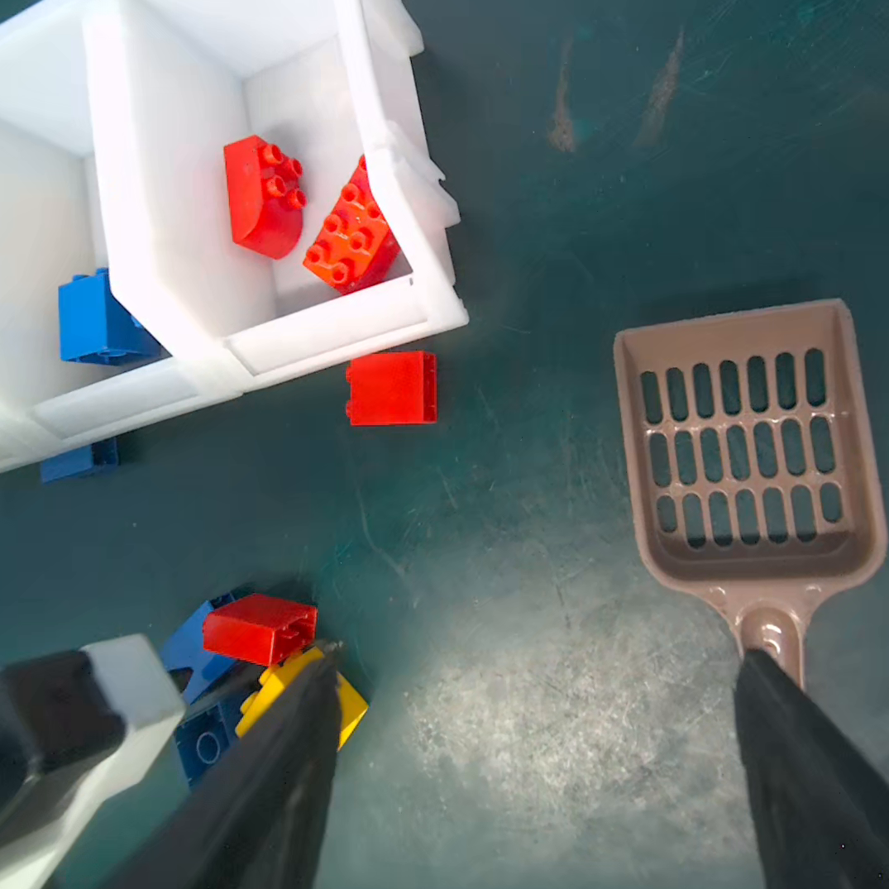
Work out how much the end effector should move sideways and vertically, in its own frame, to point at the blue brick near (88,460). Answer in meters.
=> 0.236 meters left, 0.092 meters down
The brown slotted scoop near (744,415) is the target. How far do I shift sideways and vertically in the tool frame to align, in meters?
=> 0.094 meters right, 0.033 meters down
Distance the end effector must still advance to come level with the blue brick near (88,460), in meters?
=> 0.194 meters
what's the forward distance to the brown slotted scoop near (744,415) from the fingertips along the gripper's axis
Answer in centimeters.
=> 13.7 centimeters
